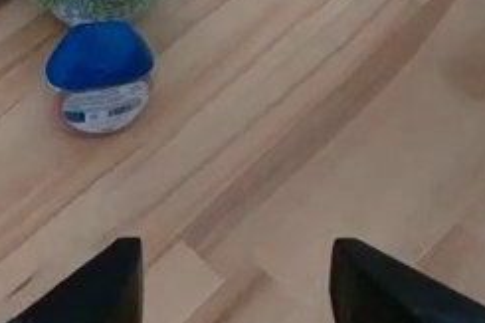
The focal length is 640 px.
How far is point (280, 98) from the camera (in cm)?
51.3
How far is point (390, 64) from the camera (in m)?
0.540
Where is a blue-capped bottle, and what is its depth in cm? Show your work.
Pixel: (97, 68)
Edges: (46, 78), (149, 78)
Apparent size = 149 − 46 = 103 px
True size ≈ 6.8 cm
Depth = focal length × true size ÷ apparent size = 640 × 6.8 ÷ 103 = 42.3 cm
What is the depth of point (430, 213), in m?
0.485
